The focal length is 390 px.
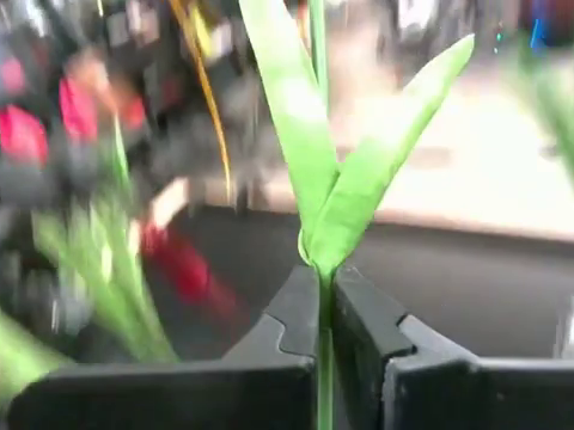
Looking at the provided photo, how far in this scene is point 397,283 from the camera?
449 millimetres

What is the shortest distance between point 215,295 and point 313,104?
505mm

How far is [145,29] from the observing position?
2.165 m

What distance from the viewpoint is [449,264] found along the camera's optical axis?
438 millimetres

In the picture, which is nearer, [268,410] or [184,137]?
[268,410]

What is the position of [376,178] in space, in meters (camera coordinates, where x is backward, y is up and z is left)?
(-0.104, 0.010, -0.024)

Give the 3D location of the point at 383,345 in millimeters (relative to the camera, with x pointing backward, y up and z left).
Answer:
(-63, -21, -16)

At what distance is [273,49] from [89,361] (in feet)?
2.074

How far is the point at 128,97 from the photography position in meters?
2.164

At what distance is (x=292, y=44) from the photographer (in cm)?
11.3

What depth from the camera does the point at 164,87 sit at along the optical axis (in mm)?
2308

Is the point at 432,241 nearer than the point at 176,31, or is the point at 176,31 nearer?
the point at 432,241

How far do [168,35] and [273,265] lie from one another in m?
2.145

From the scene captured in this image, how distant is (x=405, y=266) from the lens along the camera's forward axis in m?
0.462

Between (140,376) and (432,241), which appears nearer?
(140,376)

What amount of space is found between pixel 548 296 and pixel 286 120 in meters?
0.368

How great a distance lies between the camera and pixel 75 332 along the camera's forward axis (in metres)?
0.678

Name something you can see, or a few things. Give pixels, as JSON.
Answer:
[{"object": "green stem", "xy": [323, 346]}]
